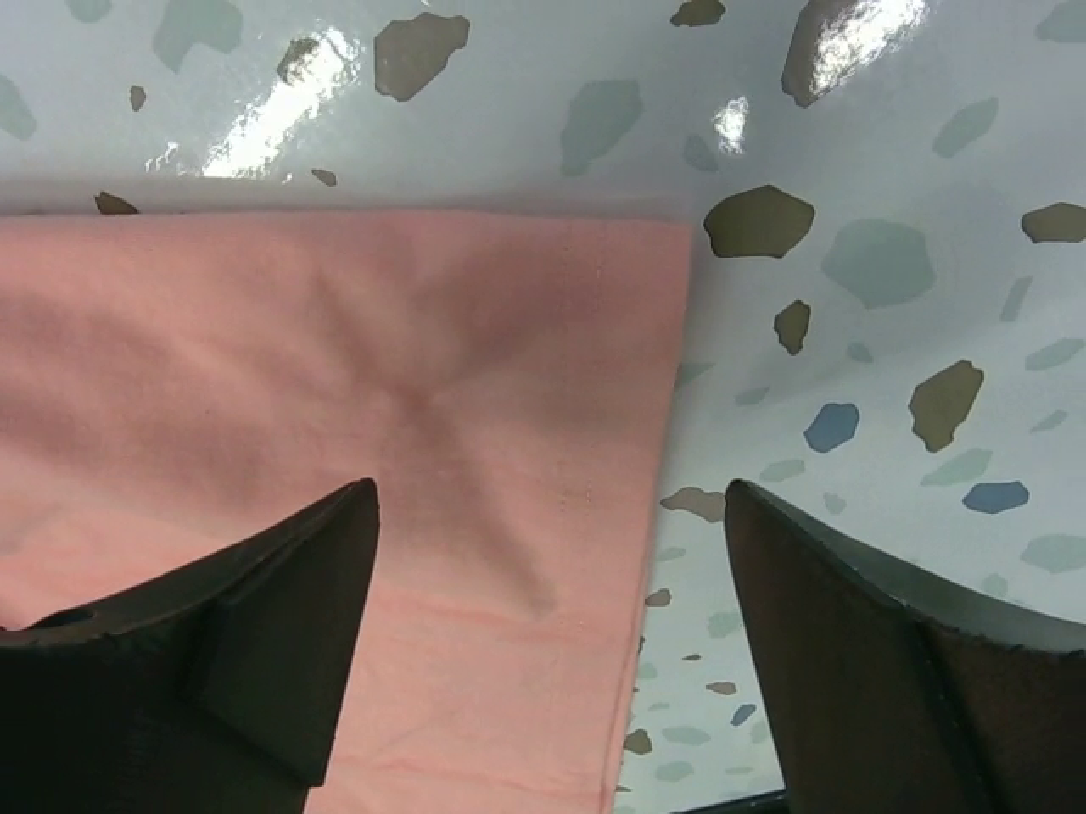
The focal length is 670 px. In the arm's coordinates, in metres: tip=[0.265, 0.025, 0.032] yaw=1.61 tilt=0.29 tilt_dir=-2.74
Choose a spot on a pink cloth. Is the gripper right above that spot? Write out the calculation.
Pink cloth: at (209, 368)
Spot straight below the gripper: (562, 426)
Gap right in the picture ≈ -0.092 m
Gap up in the picture ≈ 0.013 m
Picture right, in the arm's axes = (cos(yaw), sin(yaw)) = (cos(1.61), sin(1.61)) = (-0.039, 0.999)
Picture up, in the arm's axes = (-sin(yaw), cos(yaw)) = (-0.999, -0.039)
Move = gap right × picture right + gap up × picture up = -0.092 × (-0.039, 0.999) + 0.013 × (-0.999, -0.039) = (-0.009, -0.092) m
Target = tip + move = (0.265, 0.025) + (-0.009, -0.092) = (0.256, -0.067) m
Distance to move = √((-0.009)² + (-0.092)²) = 0.092 m
Lined up (within 0.02 m)? 0.092 ≥ 0.02, so no
